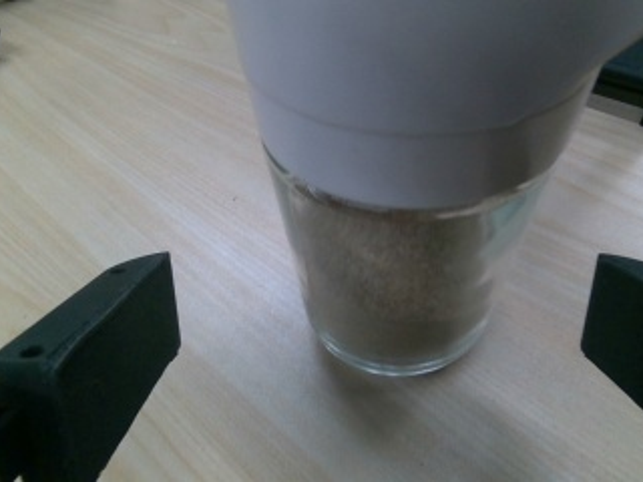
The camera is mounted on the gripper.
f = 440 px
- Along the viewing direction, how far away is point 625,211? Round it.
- about 17 centimeters
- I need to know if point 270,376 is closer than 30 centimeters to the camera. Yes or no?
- yes
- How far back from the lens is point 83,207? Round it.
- about 19 centimeters
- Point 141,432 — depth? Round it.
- about 13 centimeters
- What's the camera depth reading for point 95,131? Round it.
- about 23 centimeters
